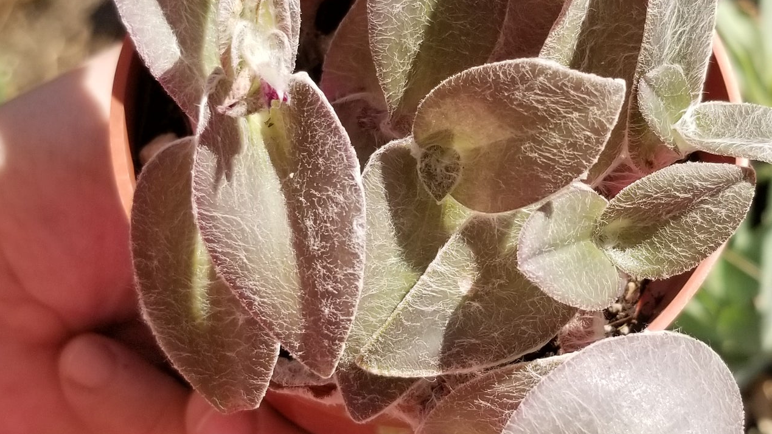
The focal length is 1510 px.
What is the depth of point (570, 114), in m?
0.216
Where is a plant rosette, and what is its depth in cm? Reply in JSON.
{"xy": [455, 196], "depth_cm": 22.9}
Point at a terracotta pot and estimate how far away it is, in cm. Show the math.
Pixel: (333, 418)
Edges: (121, 202), (718, 256)
Size in the image = sqrt((718 - 121)^2 + (256 - 202)^2) = 599 px
Physical size ≈ 11.2 cm
Depth = focal length * physical size / size in the image = 1510 * 11.2 / 599 = 28.2 cm
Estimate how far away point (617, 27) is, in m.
0.242
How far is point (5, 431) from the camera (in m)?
0.387
